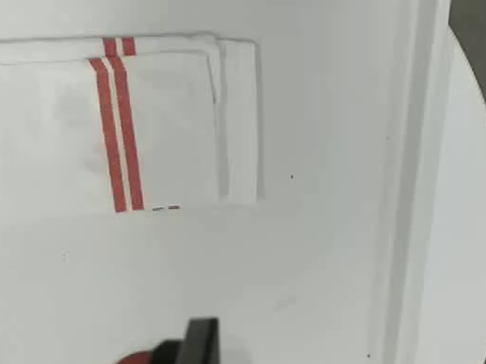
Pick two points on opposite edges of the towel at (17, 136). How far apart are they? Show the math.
Actual size ≈ 14.0 cm
Endpoints: (13, 41), (21, 221)
Size in pixels = sqrt((21 - 13)^2 + (221 - 41)^2) = 180 px
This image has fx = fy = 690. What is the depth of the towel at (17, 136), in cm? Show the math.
Distance from the camera = focal length * actual size / size in pixels = 690 * 14.0 / 180 = 53.7 cm
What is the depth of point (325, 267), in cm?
66.2
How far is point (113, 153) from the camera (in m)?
0.558
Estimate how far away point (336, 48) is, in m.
0.581
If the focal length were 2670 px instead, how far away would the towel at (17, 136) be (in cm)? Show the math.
Distance from the camera = focal length * actual size / size in pixels = 2670 * 14.0 / 180 = 207.7 cm
